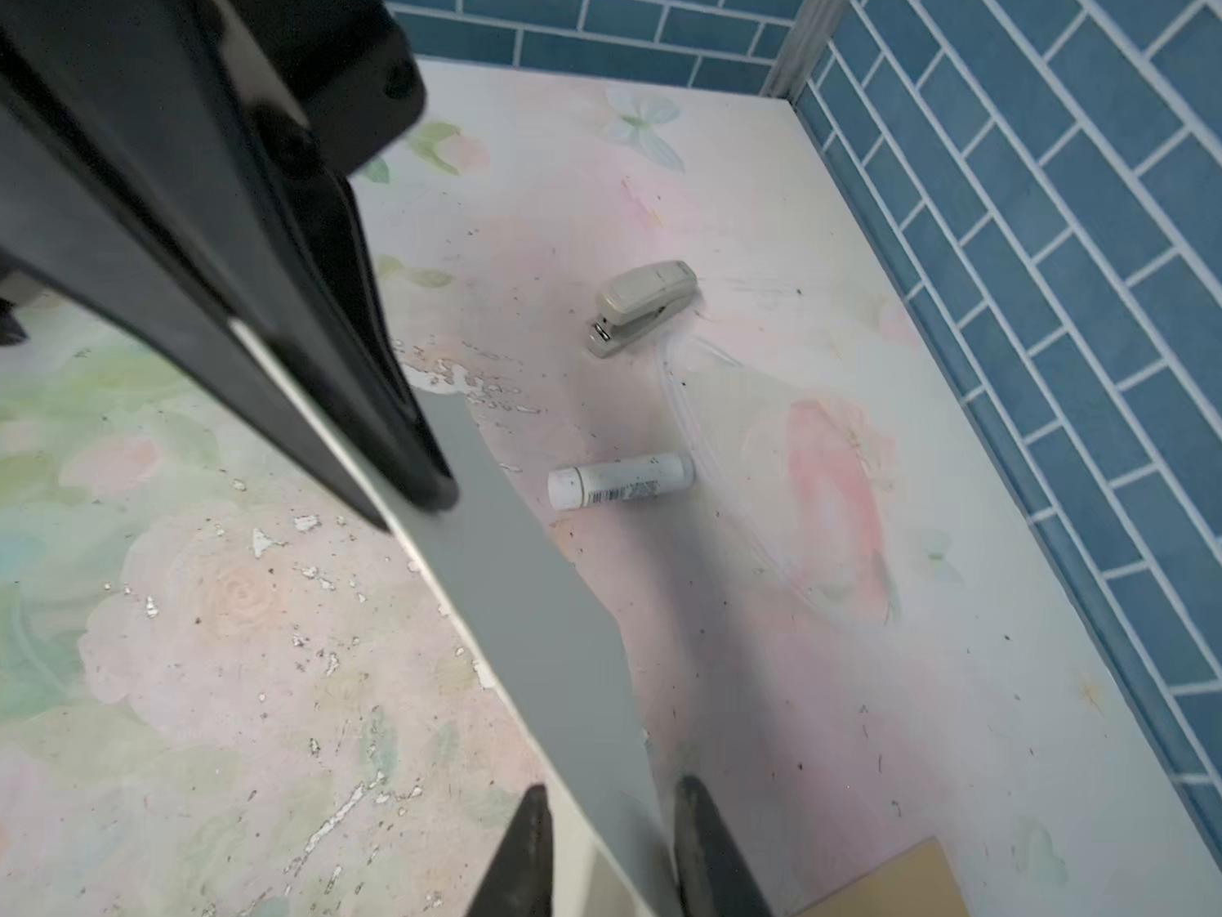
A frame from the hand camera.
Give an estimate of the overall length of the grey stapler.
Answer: 9.7 centimeters
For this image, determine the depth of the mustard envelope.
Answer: 32.6 centimeters
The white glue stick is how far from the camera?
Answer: 36.1 centimeters
